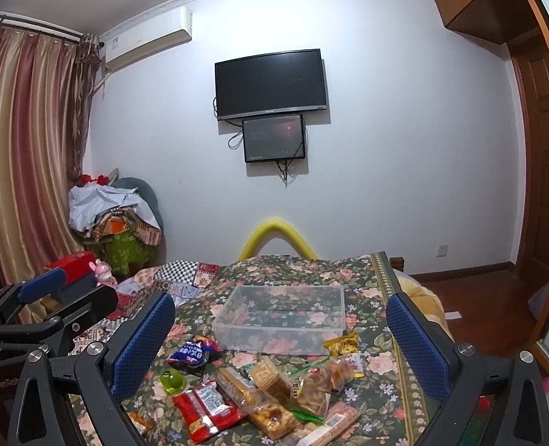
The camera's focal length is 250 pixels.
Compute the depth of point (x=320, y=373) in camera coordinates.
A) 0.7ft
B) 0.5ft
C) 1.0ft
C
What distance is point (x=485, y=268) from the camera at?
A) 0.7ft
B) 2.6ft
C) 5.2ft
D) 1.3ft
C
Need depth of point (x=192, y=25) from the camera.
A) 4.8ft
B) 2.9ft
A
Say the depth of point (x=140, y=300).
A) 3.2ft
B) 1.6ft
A
Is point (x=424, y=227) in front of point (x=328, y=373), as seen from the camera?
A) Yes
B) No
B
What is the distance between the camera and point (x=227, y=228)?
A) 13.3ft
B) 8.9ft
C) 5.9ft
D) 4.0ft
C
